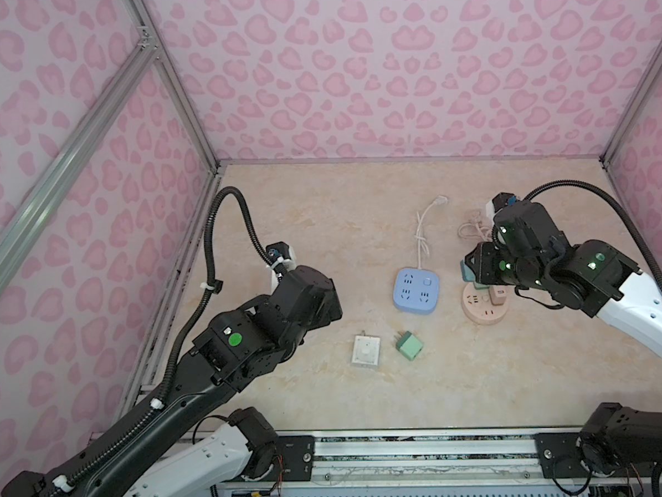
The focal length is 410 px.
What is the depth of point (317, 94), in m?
1.09
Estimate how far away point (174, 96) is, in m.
1.05
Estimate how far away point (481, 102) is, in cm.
112.1
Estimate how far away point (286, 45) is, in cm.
99.0
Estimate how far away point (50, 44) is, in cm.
69.6
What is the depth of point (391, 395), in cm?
82.3
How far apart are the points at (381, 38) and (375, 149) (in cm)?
34.9
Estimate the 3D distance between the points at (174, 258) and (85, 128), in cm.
44.2
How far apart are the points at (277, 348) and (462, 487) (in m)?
0.47
